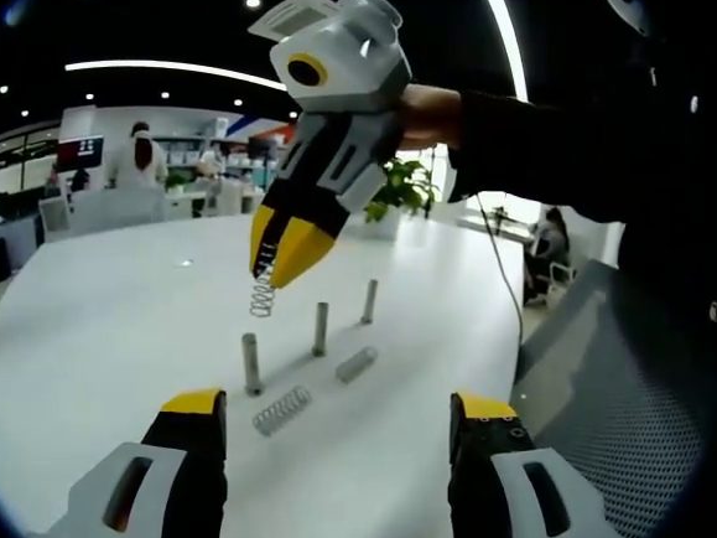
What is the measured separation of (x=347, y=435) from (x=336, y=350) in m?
0.117

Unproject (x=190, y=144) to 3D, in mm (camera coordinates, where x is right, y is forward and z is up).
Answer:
(-2955, 3567, 2240)

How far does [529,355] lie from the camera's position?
11.89 inches

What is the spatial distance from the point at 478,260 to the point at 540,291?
2.963 metres

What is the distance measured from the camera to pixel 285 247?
0.154 m

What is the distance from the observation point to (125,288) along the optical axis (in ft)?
1.019

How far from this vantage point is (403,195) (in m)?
0.869

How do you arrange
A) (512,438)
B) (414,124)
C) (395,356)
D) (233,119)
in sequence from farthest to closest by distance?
1. (233,119)
2. (395,356)
3. (414,124)
4. (512,438)

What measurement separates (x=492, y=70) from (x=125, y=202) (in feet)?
13.114

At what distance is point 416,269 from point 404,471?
1.710ft

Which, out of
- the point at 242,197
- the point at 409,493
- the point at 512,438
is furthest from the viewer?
the point at 242,197

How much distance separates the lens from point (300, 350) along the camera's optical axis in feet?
0.887

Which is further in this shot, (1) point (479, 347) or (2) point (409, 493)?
(1) point (479, 347)

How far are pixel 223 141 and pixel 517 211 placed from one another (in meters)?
5.039

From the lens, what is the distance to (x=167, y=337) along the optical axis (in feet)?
0.772

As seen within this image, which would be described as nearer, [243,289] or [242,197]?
[243,289]

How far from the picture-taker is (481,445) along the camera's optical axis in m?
0.069

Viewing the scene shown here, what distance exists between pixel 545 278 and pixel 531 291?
27.0 cm

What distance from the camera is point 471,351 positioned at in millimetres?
305

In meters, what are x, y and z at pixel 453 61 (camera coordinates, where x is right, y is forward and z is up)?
(1.304, 2.487, 2.736)

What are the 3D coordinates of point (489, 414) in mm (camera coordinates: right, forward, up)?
(56, 87, -60)

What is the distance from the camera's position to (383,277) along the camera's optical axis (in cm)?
54.3

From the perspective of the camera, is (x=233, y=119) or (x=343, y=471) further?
(x=233, y=119)
